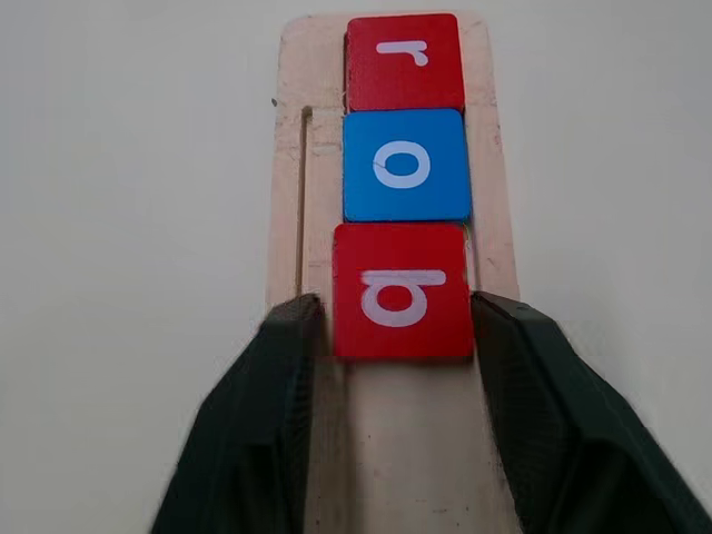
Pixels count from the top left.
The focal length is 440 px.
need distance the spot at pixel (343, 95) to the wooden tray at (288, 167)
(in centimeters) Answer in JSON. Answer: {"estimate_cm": 2.5}
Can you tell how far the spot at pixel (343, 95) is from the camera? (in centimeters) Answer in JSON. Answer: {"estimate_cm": 11.6}
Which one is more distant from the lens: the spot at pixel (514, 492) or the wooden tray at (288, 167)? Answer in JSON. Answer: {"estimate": "wooden tray at (288, 167)"}
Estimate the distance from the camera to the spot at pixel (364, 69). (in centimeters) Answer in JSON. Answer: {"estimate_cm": 11.2}
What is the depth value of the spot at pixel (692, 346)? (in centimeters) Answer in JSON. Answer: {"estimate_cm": 10.2}
